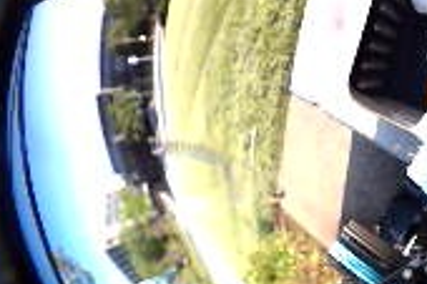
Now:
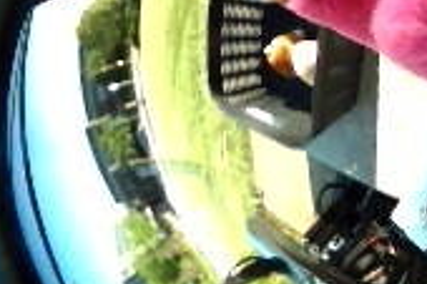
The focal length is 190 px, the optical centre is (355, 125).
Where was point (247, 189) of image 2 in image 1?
[266, 187]
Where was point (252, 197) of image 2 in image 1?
[270, 195]
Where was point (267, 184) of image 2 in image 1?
[289, 184]
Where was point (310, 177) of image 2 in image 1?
[346, 185]
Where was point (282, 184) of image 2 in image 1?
[306, 185]
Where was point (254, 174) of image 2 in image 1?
[279, 173]
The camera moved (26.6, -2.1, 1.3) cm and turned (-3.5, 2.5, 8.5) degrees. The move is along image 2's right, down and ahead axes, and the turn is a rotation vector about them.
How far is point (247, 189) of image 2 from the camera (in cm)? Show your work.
Same point in image 1: (266, 187)
Lens distortion: too large to triangulate
Depth ≈ 202.6 cm
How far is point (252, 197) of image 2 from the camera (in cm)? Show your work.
Same point in image 1: (270, 195)
Lens distortion: too large to triangulate
Depth ≈ 205.4 cm
